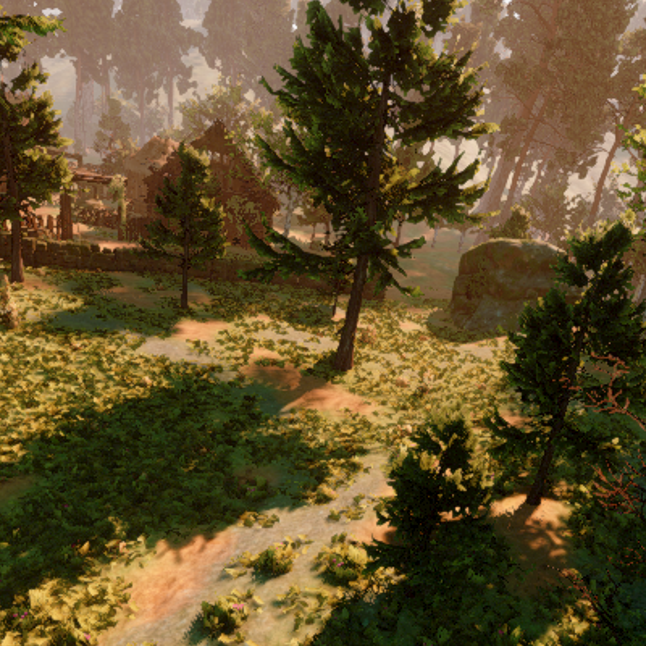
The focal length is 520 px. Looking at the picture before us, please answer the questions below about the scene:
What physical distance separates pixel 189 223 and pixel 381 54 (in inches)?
450

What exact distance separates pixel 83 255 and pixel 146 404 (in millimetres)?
12761

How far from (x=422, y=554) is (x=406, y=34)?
13049 mm

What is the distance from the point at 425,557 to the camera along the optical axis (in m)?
7.37

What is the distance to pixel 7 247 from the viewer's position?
24.6 m

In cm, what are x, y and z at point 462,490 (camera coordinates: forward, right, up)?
(724, 209, -250)

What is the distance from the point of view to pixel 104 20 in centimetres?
8727

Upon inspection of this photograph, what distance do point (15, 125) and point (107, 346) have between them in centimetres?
853

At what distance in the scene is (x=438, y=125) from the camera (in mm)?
15738

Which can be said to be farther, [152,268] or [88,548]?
[152,268]

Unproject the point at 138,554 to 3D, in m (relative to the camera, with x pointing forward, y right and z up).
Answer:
(10.10, -3.61, -4.60)

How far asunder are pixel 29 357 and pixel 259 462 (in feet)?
25.9

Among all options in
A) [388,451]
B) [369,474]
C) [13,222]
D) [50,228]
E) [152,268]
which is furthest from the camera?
[50,228]

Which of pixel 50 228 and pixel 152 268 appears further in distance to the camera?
pixel 50 228

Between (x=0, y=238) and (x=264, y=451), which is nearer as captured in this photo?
(x=264, y=451)

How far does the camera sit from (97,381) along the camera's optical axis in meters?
16.2

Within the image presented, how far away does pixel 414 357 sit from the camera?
20676 millimetres

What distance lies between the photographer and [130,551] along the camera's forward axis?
10188mm

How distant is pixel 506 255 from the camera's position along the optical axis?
26.0 m

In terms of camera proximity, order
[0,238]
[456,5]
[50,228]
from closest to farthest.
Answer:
1. [456,5]
2. [0,238]
3. [50,228]

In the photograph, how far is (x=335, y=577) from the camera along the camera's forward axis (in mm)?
8394

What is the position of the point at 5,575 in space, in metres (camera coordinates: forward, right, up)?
(9.12, -5.47, -4.44)

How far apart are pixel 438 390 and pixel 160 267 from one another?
16268 millimetres
